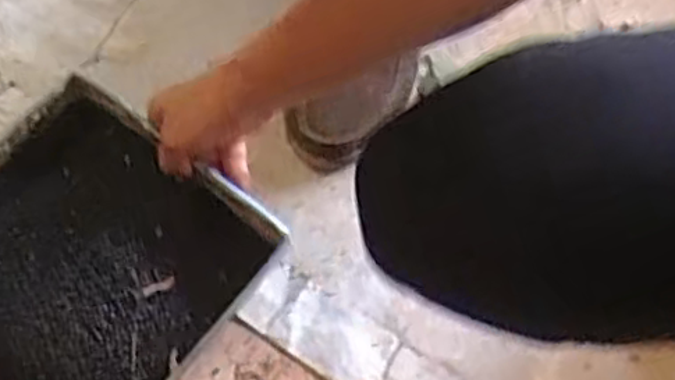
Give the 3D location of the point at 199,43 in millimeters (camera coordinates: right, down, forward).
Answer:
(-120, -127, 726)

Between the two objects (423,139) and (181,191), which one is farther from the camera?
(181,191)

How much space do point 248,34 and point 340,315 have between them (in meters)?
0.26

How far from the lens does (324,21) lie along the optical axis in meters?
0.47

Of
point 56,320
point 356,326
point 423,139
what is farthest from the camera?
point 356,326

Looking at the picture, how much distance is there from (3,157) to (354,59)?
0.27 m

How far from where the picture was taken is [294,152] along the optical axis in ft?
2.25

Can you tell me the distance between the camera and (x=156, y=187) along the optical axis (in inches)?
24.05

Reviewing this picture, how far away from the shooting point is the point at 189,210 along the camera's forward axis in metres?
0.61

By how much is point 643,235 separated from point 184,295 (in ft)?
0.96

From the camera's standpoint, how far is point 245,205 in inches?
23.28

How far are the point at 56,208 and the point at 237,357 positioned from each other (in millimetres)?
178

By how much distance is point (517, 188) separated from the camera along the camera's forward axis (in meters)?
0.50

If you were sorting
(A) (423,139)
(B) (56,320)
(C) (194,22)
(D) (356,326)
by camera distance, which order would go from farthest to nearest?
(C) (194,22), (D) (356,326), (B) (56,320), (A) (423,139)

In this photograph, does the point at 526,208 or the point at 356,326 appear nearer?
the point at 526,208

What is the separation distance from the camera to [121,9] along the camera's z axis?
71.7cm

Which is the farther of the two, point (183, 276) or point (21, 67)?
point (21, 67)

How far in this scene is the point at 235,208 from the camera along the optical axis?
1.958 ft

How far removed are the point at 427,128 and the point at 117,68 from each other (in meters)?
0.34

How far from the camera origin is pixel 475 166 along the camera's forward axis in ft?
1.62

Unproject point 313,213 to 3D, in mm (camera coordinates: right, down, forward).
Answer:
(-21, 19, 688)

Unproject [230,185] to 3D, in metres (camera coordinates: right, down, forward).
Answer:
(-0.076, -0.003, 0.588)

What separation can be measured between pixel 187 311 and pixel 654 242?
0.974ft
